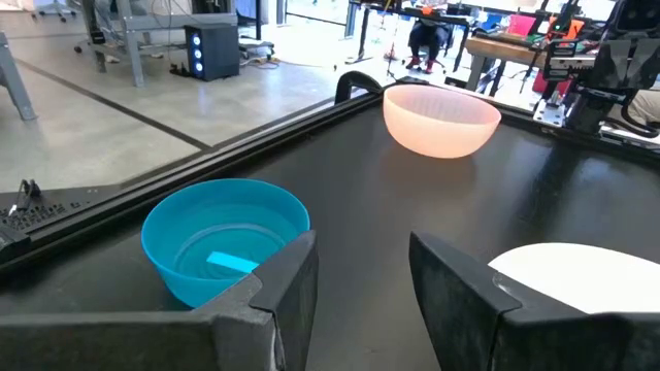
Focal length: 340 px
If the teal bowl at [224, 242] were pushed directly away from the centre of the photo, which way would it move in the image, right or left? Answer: left
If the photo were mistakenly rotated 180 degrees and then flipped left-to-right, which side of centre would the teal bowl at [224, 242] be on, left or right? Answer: left
